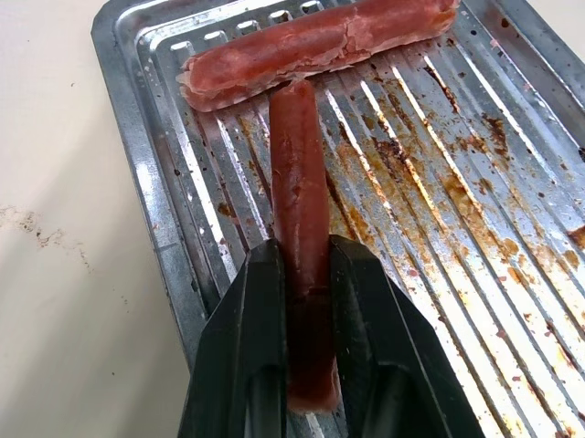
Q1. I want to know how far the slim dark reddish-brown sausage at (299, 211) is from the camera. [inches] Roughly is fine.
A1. ~4 inches.

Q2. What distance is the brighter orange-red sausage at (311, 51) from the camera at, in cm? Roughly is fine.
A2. ~12 centimetres.

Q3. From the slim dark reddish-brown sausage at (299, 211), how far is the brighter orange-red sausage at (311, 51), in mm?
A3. ~58 millimetres.

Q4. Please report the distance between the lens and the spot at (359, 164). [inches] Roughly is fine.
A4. ~5 inches.

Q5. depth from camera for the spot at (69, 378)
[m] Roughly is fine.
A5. ~0.11 metres.

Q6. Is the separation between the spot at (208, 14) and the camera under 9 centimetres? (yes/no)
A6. No.

